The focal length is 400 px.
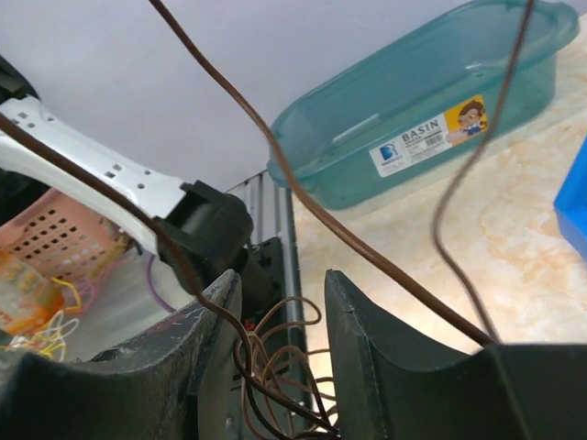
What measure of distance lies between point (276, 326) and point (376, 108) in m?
0.376

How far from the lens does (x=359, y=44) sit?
59.1 centimetres

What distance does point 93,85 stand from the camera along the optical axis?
0.603m

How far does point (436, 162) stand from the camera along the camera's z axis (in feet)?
1.479

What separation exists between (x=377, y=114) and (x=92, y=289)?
561 millimetres

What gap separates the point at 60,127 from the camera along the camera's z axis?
1.233ft

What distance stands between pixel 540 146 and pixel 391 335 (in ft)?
1.325

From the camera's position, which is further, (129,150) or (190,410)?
(129,150)

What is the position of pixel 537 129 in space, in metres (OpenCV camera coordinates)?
(0.260, -0.096, 0.419)

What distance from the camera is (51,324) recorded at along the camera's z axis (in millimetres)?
656

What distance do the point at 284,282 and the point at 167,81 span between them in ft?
1.215

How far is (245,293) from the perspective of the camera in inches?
15.88

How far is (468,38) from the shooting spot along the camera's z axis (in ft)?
1.830

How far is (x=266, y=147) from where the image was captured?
2.227 ft

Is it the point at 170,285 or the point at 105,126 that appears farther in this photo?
the point at 105,126

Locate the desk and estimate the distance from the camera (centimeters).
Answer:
[512, 247], 33.2 centimeters

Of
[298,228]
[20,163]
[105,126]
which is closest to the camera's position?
[20,163]

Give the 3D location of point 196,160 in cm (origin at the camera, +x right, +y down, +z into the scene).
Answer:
(-16.6, -10.2, 68.5)
